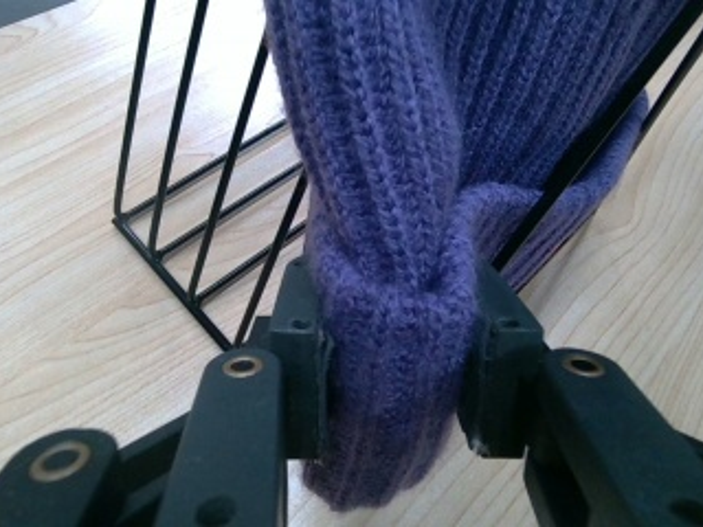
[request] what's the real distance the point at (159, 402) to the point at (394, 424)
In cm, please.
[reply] 13.9
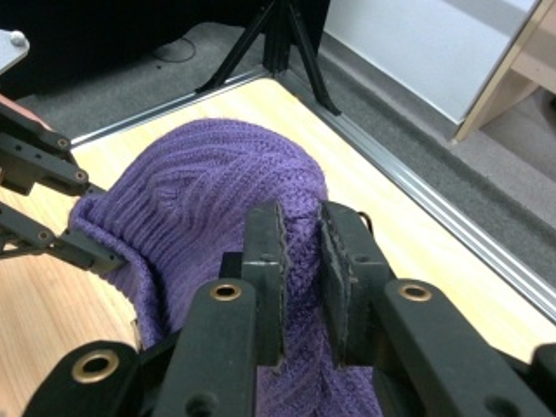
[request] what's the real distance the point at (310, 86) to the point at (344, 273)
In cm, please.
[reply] 155.6
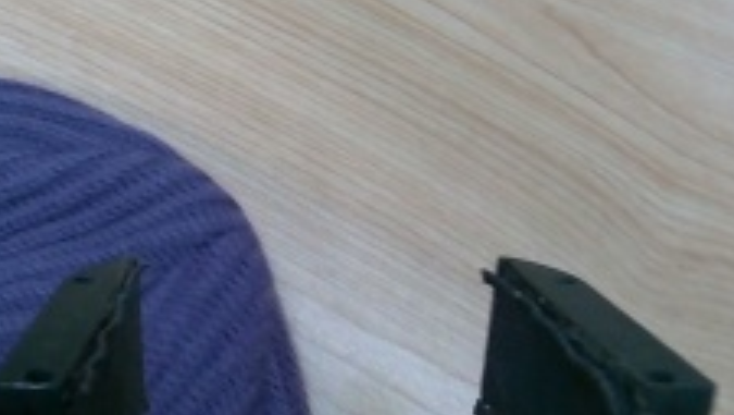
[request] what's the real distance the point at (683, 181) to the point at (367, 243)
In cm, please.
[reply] 7.8
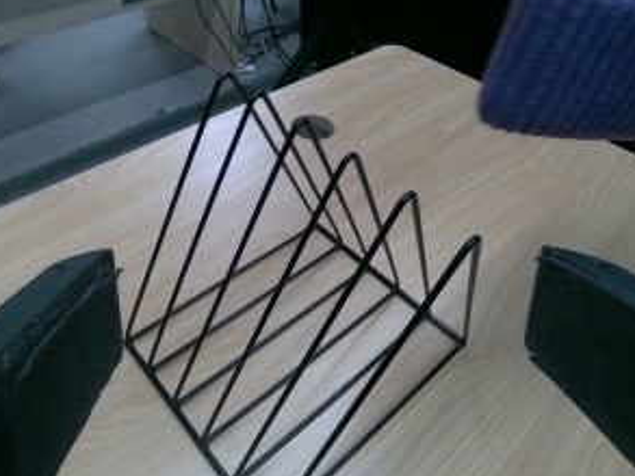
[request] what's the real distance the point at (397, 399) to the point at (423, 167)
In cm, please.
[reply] 26.0
